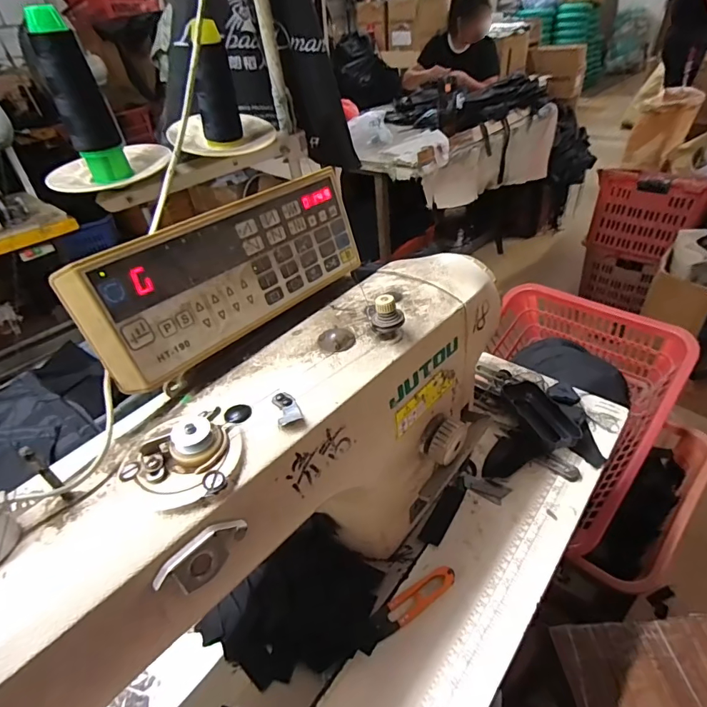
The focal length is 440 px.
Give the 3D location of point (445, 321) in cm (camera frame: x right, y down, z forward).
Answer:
(7.5, -2.5, 35.2)

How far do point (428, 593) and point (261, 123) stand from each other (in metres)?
0.563

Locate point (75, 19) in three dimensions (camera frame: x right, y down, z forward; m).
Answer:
(-1.319, -1.582, 2.169)

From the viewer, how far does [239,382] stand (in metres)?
0.302

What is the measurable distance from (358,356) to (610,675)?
0.572 meters

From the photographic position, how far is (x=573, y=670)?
544mm

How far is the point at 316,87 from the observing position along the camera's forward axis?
0.565 metres

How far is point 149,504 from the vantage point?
0.230 m

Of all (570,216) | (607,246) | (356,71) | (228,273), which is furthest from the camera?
(570,216)

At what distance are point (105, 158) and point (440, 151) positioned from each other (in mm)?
1252

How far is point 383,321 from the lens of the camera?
0.318 m

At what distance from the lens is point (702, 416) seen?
4.613 feet

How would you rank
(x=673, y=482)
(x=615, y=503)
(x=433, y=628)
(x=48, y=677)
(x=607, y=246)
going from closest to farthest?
(x=48, y=677) → (x=433, y=628) → (x=615, y=503) → (x=673, y=482) → (x=607, y=246)

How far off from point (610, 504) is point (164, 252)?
0.761m

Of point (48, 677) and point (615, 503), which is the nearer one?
point (48, 677)

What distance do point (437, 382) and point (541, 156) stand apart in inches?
80.77

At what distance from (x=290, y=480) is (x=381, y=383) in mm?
93

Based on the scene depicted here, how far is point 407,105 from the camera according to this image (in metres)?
2.209

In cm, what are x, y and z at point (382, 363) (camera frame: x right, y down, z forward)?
(2.1, 0.8, 31.2)

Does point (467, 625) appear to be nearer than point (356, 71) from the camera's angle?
Yes

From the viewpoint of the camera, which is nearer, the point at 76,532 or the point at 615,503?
the point at 76,532

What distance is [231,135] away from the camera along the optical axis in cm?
52.5

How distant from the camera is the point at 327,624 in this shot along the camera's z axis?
0.381 meters
